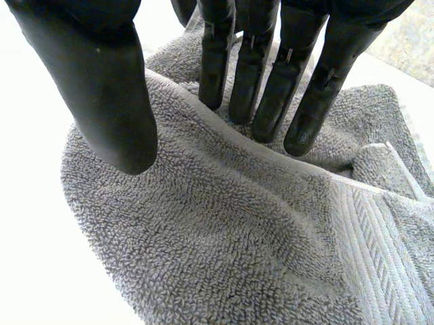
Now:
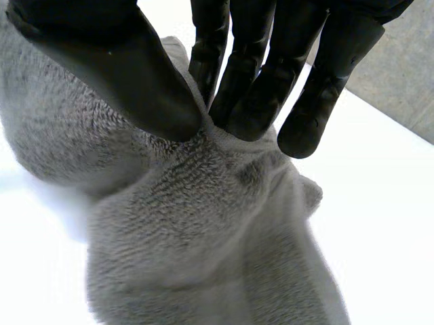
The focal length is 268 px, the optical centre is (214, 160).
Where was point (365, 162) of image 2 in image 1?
out of view
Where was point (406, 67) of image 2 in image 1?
out of view
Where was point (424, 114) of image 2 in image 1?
out of view
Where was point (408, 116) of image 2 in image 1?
out of view
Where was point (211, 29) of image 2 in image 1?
moved
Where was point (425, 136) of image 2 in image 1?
out of view
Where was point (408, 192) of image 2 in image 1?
out of view
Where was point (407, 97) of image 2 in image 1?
out of view
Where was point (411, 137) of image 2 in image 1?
out of view
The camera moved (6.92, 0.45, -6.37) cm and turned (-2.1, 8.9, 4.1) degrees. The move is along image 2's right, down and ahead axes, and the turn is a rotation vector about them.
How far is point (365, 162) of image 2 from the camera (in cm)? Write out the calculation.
Match in image 1: out of view, so can't triangulate
Estimated depth ≈ 43.2 cm
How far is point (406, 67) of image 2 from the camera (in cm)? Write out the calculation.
Match in image 1: out of view, so can't triangulate
Estimated depth ≈ 57.9 cm
